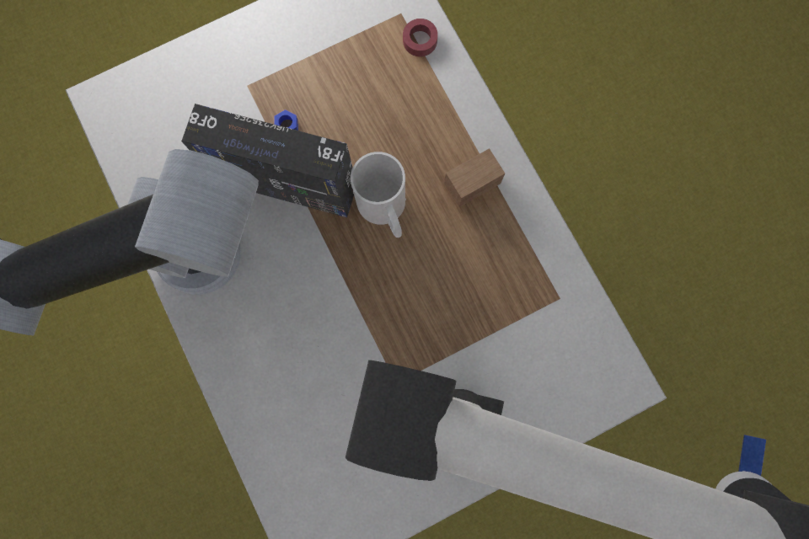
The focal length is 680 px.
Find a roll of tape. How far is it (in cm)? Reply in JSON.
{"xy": [420, 27], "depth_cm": 102.6}
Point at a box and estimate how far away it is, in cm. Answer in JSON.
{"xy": [276, 157], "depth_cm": 82.5}
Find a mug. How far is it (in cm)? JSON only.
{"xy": [379, 186], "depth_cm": 98.9}
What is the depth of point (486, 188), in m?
0.969
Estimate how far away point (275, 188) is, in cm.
93.1
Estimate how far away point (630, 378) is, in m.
0.941
